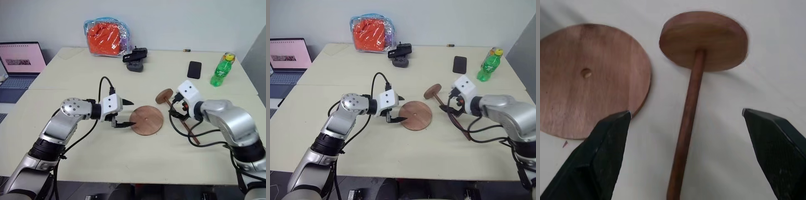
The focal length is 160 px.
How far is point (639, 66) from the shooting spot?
0.21m

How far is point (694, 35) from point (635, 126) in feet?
0.38

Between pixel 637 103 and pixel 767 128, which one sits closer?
pixel 767 128

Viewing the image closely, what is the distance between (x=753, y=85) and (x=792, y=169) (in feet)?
0.61

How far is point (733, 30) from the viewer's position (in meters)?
0.14

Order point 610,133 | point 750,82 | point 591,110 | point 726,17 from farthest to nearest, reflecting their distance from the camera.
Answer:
point 750,82, point 591,110, point 726,17, point 610,133

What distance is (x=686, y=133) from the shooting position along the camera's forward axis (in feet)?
0.47

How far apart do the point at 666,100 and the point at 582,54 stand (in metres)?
0.12

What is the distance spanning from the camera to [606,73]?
0.20 m

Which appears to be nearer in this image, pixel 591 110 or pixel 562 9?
pixel 591 110

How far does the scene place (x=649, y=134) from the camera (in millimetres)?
186

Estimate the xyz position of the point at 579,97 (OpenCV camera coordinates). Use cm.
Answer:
(-10.2, -0.3, 18.2)

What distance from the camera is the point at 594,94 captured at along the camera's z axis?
186mm

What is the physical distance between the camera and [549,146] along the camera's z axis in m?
0.17

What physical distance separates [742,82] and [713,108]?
62 mm

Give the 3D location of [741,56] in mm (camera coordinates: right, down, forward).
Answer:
(74, -45, 171)

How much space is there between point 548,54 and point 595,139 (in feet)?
0.63

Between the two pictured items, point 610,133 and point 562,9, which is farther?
point 562,9

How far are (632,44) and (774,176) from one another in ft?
0.69

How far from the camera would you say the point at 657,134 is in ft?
0.61

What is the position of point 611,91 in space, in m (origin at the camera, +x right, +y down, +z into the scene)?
(-0.069, -0.009, 0.190)

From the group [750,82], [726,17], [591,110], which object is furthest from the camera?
[750,82]

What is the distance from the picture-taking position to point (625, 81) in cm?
19.8
